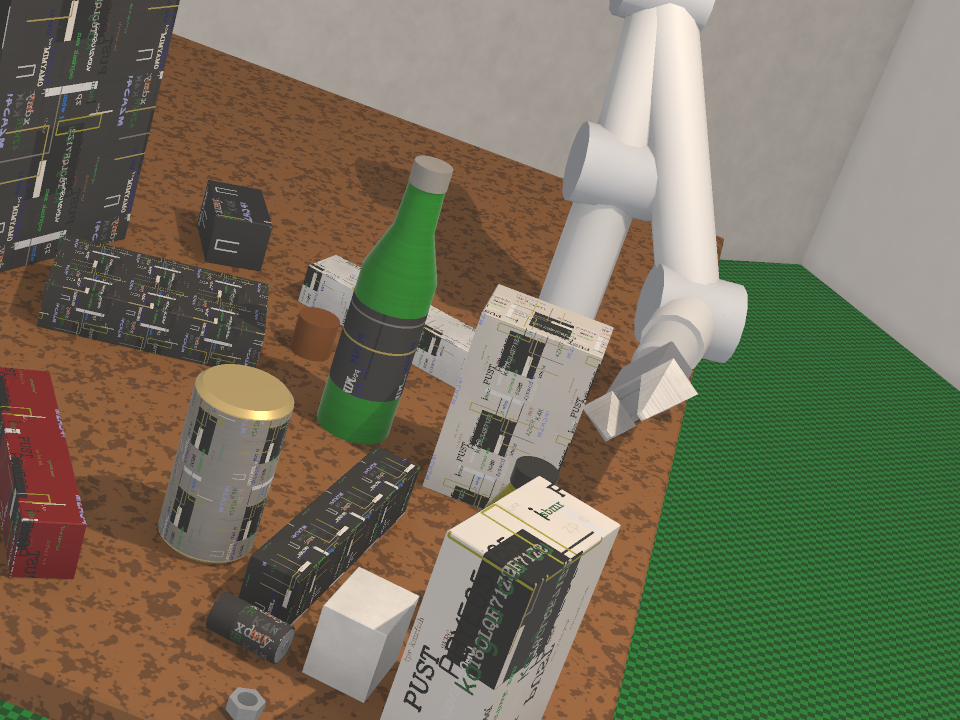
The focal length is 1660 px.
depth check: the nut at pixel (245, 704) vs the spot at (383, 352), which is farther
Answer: spot at (383, 352)
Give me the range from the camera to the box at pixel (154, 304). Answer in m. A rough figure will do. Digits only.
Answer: 1.3
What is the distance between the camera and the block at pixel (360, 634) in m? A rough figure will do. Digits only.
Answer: 1.0
